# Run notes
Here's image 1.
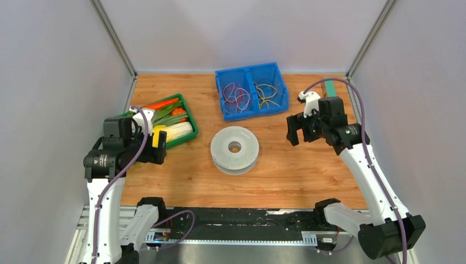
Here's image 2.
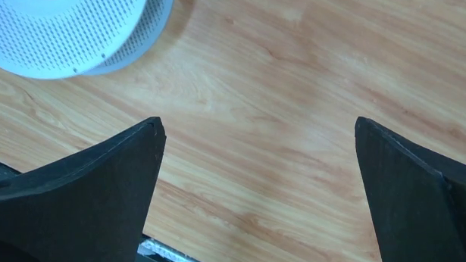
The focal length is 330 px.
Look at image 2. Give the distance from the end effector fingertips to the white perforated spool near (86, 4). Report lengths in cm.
21.8 cm

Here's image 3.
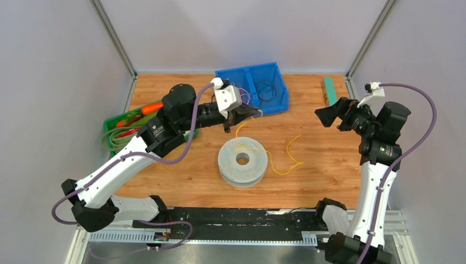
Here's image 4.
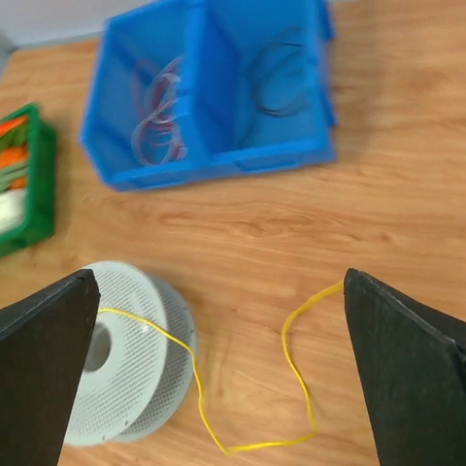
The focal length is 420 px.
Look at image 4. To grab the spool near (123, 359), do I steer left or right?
Left

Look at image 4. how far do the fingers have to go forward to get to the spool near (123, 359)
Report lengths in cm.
9.4 cm

